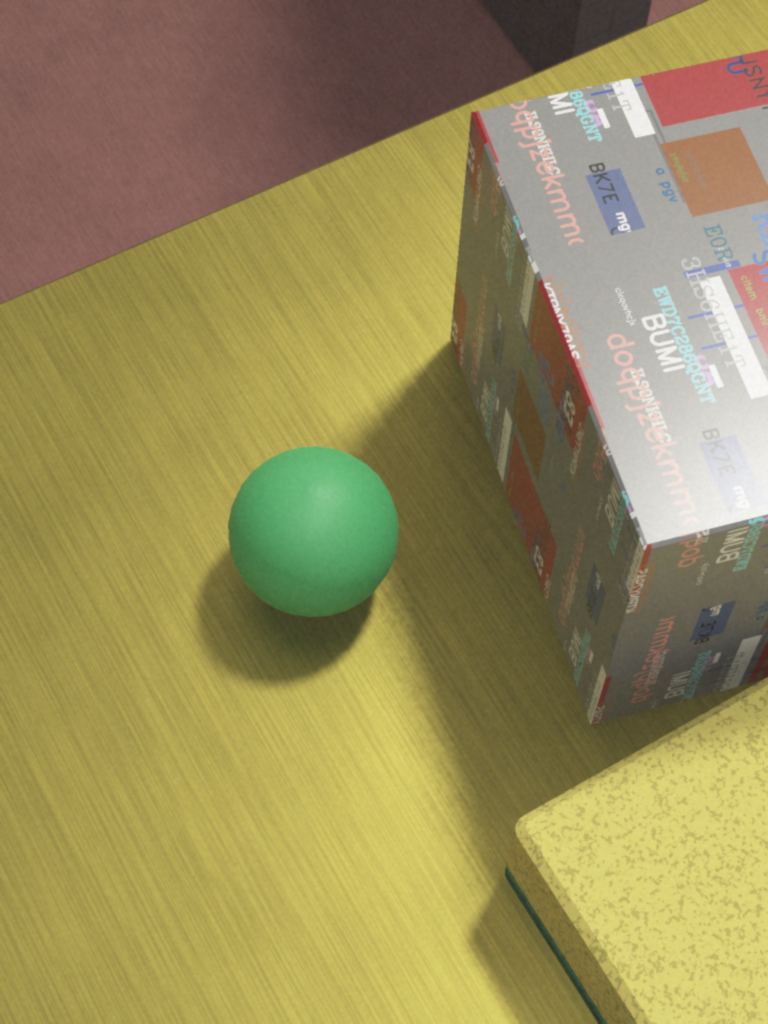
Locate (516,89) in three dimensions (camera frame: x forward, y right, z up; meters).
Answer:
(0.538, 0.037, 0.119)

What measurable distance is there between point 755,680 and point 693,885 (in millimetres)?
71

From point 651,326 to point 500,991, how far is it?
14.7cm

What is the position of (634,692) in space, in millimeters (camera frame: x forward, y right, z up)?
(434, 57, -41)

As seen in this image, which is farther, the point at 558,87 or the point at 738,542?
the point at 558,87

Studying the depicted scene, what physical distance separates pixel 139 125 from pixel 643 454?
128.3cm

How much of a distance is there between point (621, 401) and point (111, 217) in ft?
3.991

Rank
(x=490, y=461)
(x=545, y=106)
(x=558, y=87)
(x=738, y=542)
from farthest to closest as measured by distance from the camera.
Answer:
(x=558, y=87), (x=490, y=461), (x=545, y=106), (x=738, y=542)

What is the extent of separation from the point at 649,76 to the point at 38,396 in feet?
0.567

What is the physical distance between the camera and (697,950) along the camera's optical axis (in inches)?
15.31

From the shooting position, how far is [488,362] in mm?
460

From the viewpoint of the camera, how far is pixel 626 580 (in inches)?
15.17

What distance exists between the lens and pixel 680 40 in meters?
0.548

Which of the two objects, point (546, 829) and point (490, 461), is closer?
point (546, 829)

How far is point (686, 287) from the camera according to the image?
0.396m

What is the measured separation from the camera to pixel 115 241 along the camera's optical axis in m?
1.538

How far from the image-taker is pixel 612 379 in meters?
0.385

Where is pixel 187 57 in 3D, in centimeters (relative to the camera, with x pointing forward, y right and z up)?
(163.2, -16.8, 38.8)

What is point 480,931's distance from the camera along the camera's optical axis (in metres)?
0.422

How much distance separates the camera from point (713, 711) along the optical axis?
415 mm

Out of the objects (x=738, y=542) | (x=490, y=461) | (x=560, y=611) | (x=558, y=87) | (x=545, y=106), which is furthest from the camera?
(x=558, y=87)

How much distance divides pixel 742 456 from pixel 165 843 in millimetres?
157

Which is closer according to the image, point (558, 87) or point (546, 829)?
point (546, 829)
